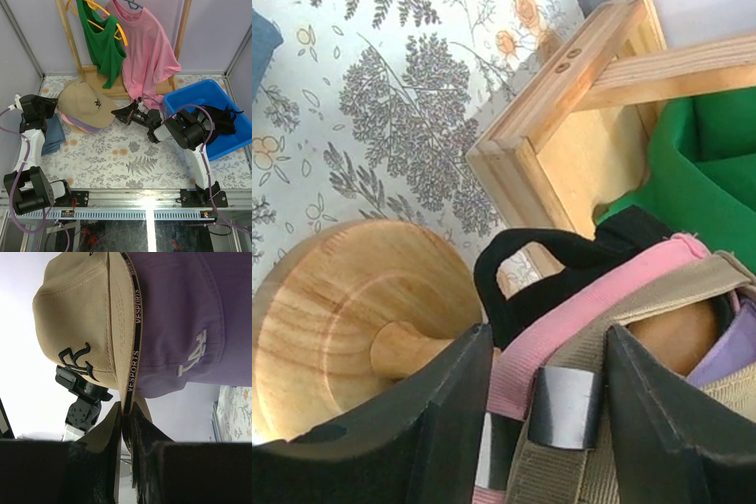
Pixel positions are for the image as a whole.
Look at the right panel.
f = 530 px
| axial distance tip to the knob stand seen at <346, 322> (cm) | 7.5 |
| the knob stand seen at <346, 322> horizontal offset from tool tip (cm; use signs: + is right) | -10.9 |
